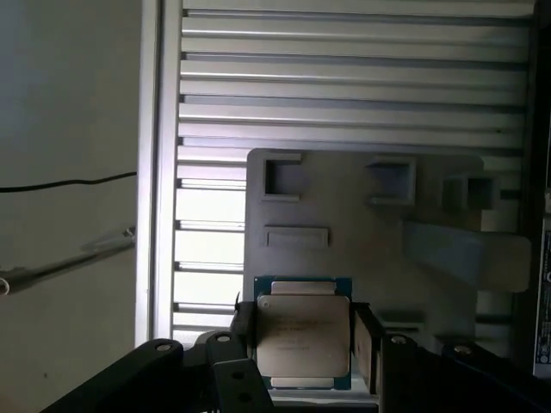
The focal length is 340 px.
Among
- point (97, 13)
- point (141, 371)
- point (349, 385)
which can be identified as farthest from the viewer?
point (97, 13)

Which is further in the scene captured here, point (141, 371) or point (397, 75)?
point (397, 75)

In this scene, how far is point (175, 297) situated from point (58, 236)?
3.547ft

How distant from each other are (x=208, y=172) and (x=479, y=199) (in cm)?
23.9

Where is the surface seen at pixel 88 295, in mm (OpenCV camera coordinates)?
(-658, 297, 1181)

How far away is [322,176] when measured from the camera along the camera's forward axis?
311mm

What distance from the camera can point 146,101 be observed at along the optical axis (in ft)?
1.045

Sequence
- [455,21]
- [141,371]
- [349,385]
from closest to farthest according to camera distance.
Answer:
[141,371]
[349,385]
[455,21]

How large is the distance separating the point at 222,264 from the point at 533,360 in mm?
294

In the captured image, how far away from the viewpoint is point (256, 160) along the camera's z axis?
0.312 meters

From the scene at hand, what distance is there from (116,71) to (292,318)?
4.120 feet

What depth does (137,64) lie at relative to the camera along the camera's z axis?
1.157 m

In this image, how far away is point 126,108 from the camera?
115.7 cm

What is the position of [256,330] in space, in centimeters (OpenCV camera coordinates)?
(-0.9, 5.5, 15.5)

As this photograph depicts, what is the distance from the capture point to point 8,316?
47.01 inches

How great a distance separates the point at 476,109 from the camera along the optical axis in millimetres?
312

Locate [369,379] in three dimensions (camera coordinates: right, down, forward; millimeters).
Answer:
(33, 60, 120)

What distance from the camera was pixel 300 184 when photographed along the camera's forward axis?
311 mm

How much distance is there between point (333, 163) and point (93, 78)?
1.160 metres

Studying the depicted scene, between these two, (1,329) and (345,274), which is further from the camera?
(1,329)

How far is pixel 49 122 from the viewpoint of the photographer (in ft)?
3.831

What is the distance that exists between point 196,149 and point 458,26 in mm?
267

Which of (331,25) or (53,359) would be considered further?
(53,359)
